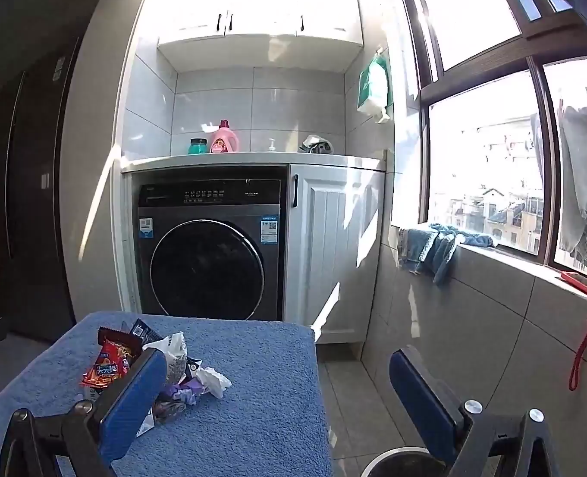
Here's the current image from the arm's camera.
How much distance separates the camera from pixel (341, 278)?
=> I'd estimate 111.8 centimetres.
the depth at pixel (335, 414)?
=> It's 84.1 centimetres away.
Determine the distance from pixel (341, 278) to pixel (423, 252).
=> roughly 46.4 centimetres
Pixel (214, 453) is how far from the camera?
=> Roughly 23.6 centimetres from the viewpoint.
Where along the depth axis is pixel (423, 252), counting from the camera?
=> Depth: 70.9 centimetres.
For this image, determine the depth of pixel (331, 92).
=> About 156.9 centimetres.
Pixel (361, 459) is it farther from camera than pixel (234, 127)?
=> No
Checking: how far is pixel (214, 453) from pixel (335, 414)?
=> approx 77.2 centimetres
